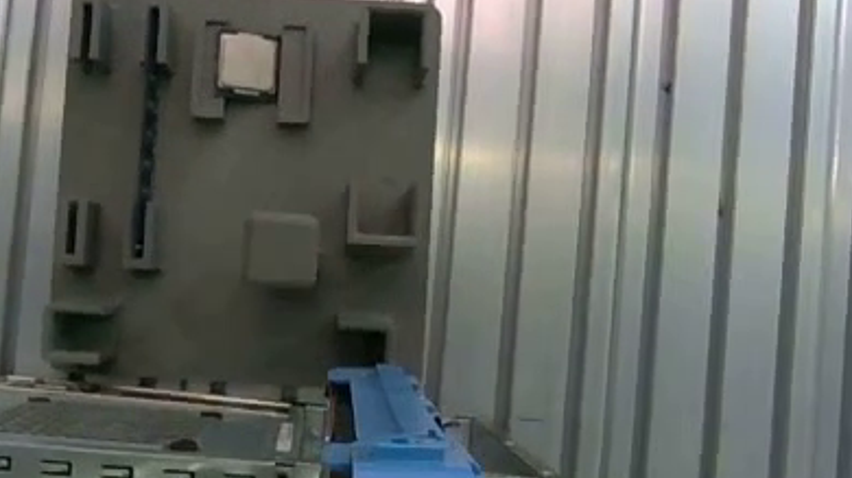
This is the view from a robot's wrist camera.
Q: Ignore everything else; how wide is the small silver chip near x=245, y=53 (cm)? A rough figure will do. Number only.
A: 3
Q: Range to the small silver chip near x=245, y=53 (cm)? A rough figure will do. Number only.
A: 48
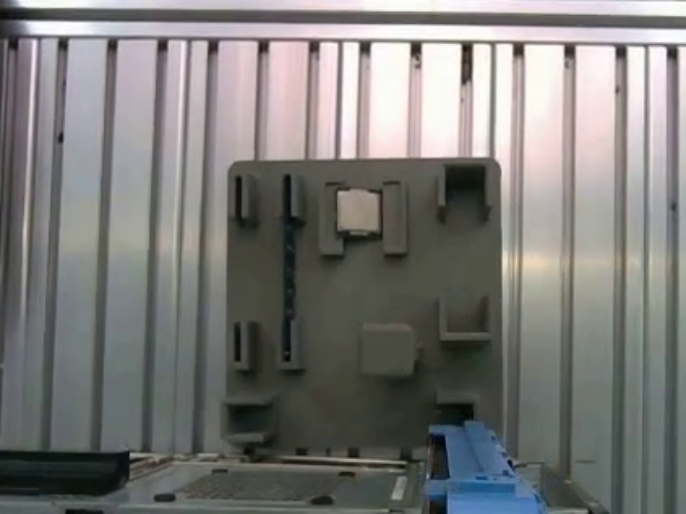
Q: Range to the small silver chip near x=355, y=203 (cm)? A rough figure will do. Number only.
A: 48
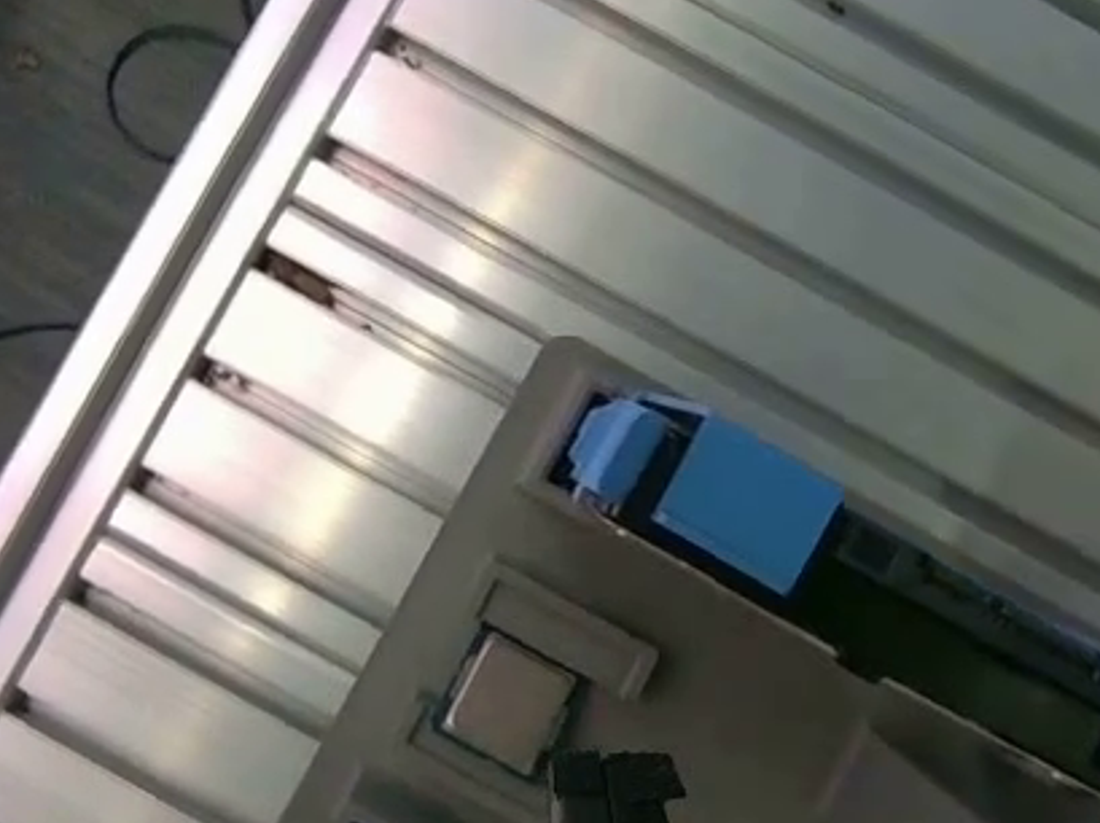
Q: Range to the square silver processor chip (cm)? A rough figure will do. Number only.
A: 32
